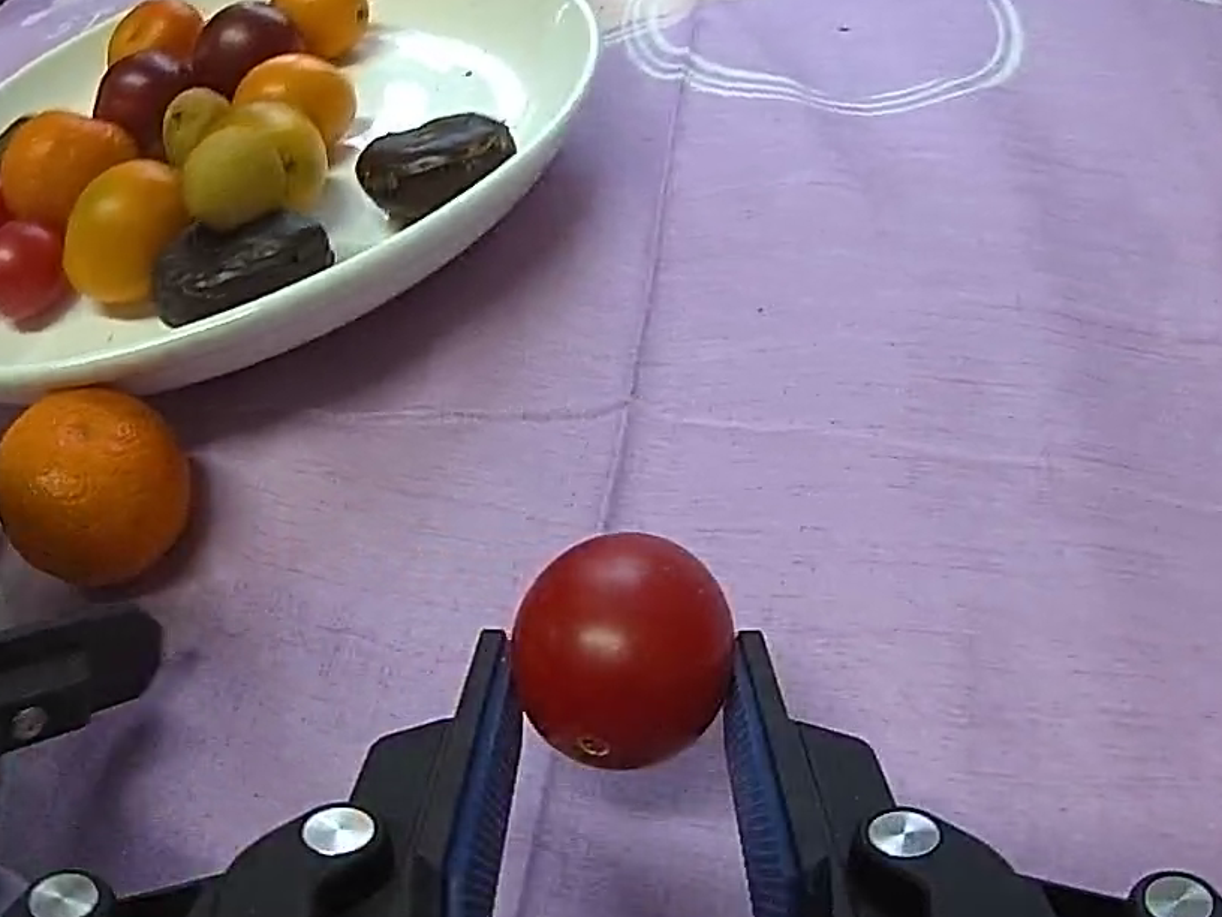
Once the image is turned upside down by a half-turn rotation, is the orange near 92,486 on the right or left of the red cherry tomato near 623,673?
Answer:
Right
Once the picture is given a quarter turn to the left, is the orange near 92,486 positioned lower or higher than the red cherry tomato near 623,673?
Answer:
Lower
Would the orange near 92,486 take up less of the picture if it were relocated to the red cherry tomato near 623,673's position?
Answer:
No
